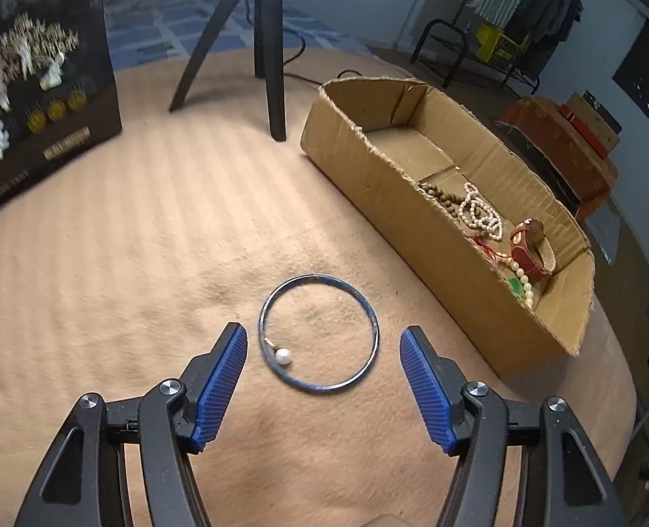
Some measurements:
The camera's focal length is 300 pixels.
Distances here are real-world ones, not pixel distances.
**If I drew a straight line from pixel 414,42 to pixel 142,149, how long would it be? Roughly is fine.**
224 centimeters

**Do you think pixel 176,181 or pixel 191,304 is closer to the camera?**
pixel 191,304

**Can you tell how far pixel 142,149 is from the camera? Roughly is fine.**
20 centimeters

